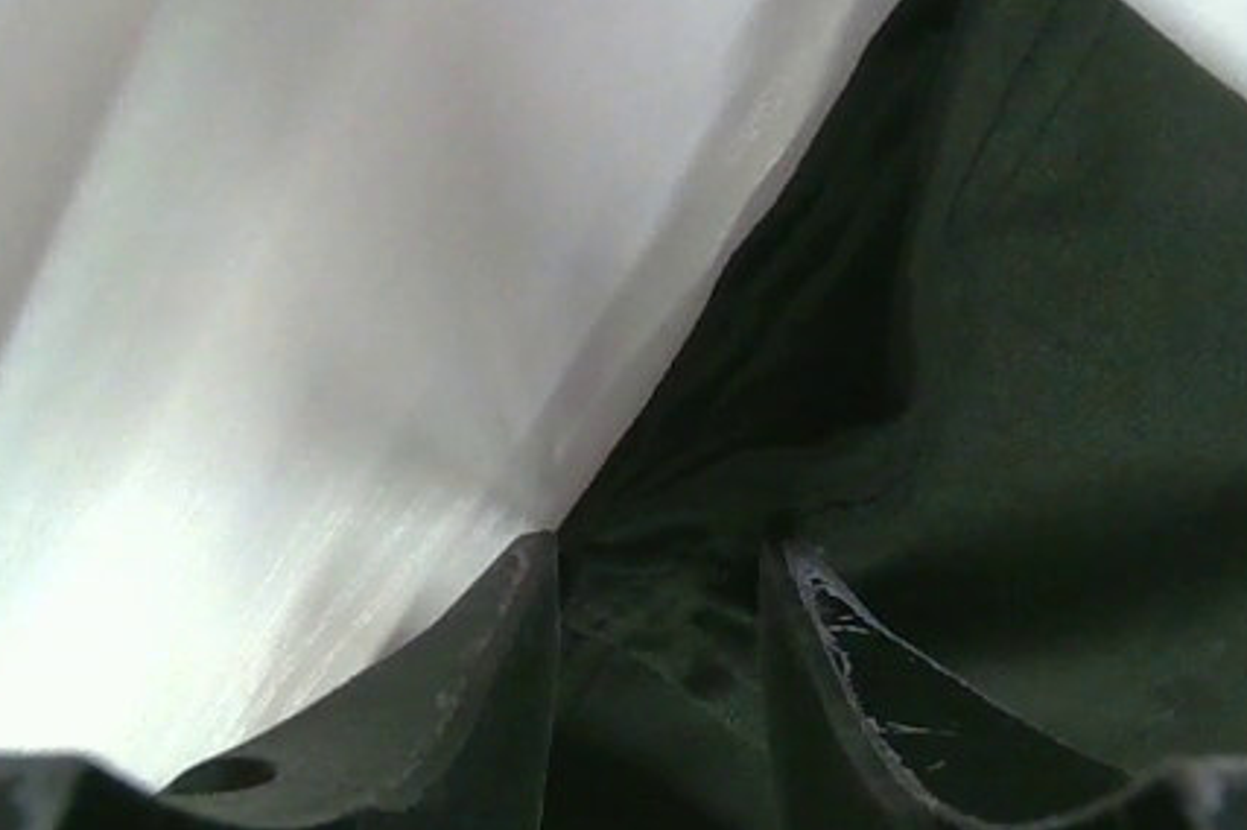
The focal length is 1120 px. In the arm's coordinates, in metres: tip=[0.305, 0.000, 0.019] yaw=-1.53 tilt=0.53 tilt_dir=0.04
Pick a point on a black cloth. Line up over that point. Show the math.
Black cloth: at (1163, 431)
Where the gripper would land: (640, 557)
Gap right in the image ≈ 0.068 m
Gap up in the image ≈ 0.017 m
Image right, in the arm's axes = (cos(yaw), sin(yaw)) = (cos(-1.53), sin(-1.53)) = (0.041, -0.999)
Image up, in the arm's axes = (-sin(yaw), cos(yaw)) = (0.999, 0.041)
Move = gap right * image right + gap up * image up = 0.068 * (0.041, -0.999) + 0.017 * (0.999, 0.041) = (0.020, -0.067) m
New position = tip + move = (0.305, 0.000) + (0.020, -0.067) = (0.325, -0.067) m
Length of the move = sqrt(0.020^2 + (-0.067)^2) = 0.070 m
Already lined up (within 0.02 m)? 0.070 >= 0.02, so no
